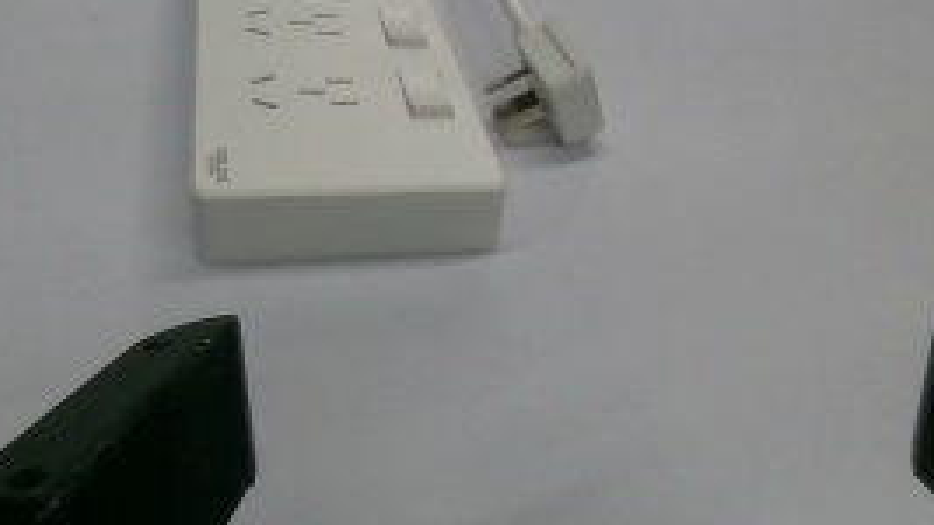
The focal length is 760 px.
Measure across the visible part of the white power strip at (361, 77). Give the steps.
Physical size: about 8.3 cm
Edges: (197, 77), (463, 77)
Apparent size = 463 - 197 = 266 px
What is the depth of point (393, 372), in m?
0.196
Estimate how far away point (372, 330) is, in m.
0.205
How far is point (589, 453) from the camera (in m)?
0.188
